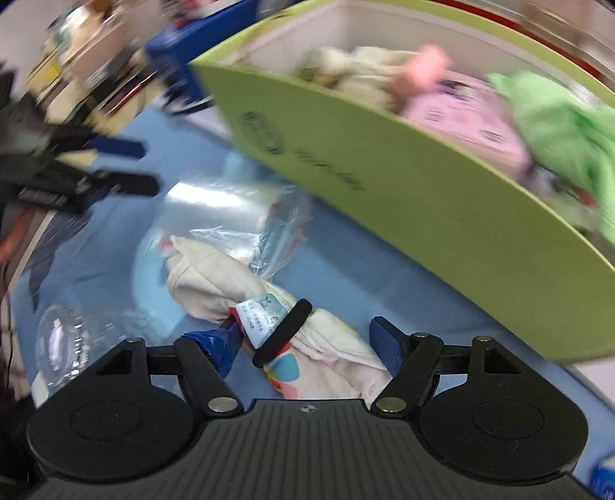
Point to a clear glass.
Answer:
[73,339]

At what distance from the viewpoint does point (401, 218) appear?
0.128 m

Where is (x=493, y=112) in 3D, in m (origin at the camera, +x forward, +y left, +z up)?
(0.123, -0.104, 0.078)

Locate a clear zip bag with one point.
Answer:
(215, 215)

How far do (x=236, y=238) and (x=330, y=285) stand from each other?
77mm

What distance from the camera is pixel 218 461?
0.126 feet

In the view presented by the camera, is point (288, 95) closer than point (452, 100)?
Yes

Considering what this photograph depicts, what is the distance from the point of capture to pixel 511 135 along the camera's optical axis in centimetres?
11.2

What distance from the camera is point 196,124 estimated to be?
0.255 m

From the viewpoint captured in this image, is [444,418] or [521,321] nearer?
[444,418]

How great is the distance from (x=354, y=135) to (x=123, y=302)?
0.218 meters

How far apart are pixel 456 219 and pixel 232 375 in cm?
15.2

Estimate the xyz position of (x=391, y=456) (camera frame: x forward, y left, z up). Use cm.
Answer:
(4.0, -1.5, -3.7)

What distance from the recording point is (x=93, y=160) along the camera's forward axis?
312mm

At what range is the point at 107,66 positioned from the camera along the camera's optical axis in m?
0.398

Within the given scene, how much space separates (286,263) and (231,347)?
8.4cm

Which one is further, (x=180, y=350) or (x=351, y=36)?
(x=351, y=36)

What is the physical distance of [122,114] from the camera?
36.2 centimetres

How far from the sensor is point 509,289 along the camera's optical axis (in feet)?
0.336
